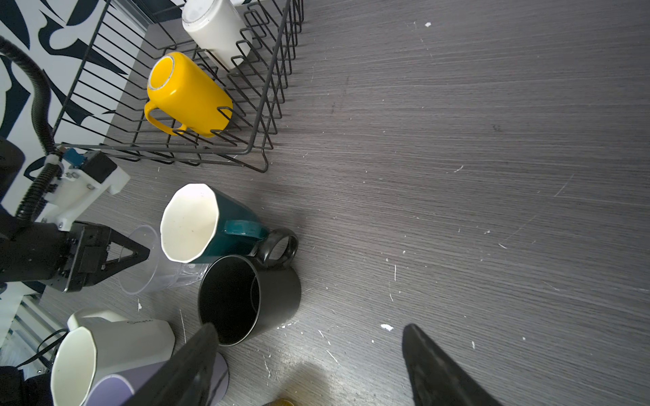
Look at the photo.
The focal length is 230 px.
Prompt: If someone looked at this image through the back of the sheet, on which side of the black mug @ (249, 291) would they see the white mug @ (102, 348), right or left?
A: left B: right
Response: B

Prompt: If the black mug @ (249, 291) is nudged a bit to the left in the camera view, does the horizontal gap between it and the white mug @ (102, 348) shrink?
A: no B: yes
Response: B

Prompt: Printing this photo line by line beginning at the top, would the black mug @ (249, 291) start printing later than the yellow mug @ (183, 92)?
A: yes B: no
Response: A

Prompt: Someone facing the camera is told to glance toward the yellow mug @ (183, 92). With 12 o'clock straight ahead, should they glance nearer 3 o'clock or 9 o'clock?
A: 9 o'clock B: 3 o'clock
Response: B

